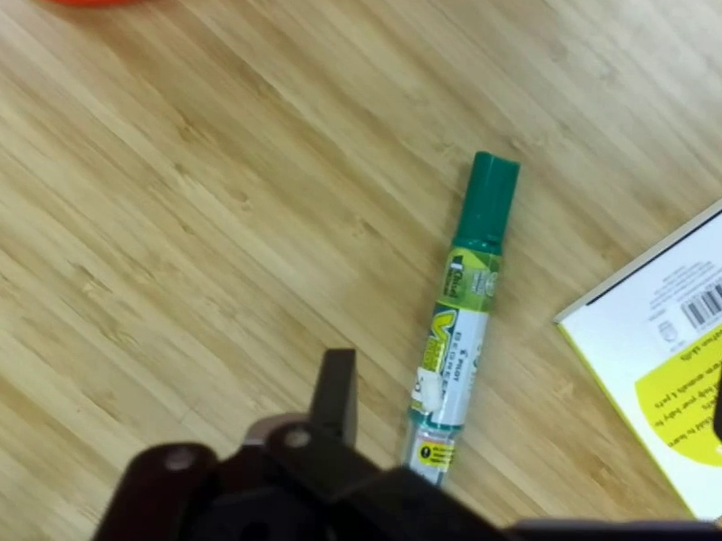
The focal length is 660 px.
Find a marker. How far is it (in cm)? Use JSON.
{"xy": [465, 313], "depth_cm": 24.1}
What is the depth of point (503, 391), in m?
0.266
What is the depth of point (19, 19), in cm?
24.3
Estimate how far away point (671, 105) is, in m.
0.256
